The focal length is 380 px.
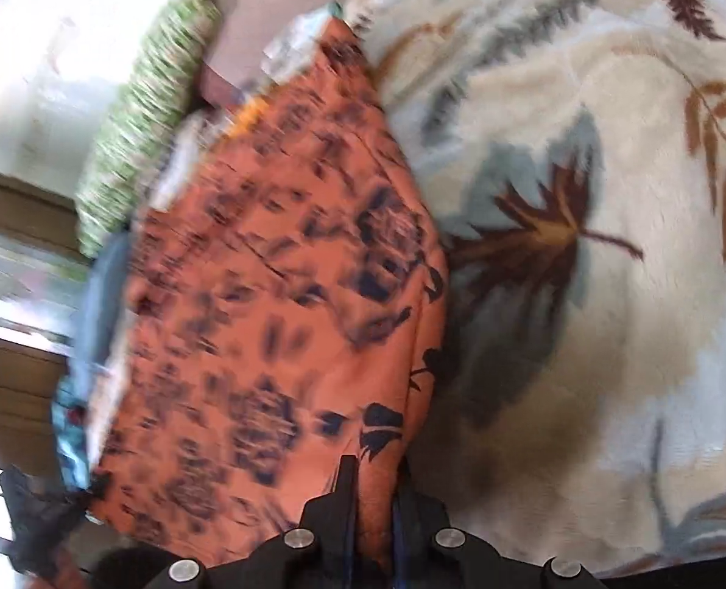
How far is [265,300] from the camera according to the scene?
0.852ft

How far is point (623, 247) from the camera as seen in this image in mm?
122

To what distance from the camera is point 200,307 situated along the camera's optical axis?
331 mm

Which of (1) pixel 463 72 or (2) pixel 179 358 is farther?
(2) pixel 179 358

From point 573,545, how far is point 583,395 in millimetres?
57

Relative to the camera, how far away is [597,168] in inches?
5.52

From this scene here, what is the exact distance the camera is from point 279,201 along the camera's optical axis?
293 millimetres

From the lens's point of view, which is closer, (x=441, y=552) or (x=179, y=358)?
(x=441, y=552)

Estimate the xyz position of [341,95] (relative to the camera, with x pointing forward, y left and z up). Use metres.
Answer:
(0.294, 0.018, 0.175)

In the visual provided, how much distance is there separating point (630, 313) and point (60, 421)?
937 millimetres

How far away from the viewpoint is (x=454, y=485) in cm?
13.8

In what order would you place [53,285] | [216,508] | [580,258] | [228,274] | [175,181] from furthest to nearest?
1. [53,285]
2. [175,181]
3. [228,274]
4. [216,508]
5. [580,258]

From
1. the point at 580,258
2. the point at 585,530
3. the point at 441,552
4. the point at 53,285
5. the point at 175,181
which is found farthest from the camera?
the point at 53,285

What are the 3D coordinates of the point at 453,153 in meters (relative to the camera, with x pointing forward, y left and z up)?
(0.213, -0.053, 0.088)

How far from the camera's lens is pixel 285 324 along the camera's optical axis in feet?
0.770

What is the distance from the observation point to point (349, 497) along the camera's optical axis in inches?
3.51

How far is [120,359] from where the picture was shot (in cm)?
49.2

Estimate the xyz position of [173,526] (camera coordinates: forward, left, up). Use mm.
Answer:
(257, 174, -198)

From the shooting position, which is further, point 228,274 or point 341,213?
point 228,274

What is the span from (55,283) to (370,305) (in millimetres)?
1393

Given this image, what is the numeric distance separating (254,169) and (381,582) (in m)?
0.363

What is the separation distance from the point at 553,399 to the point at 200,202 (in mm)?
454

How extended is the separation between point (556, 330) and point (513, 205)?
68mm
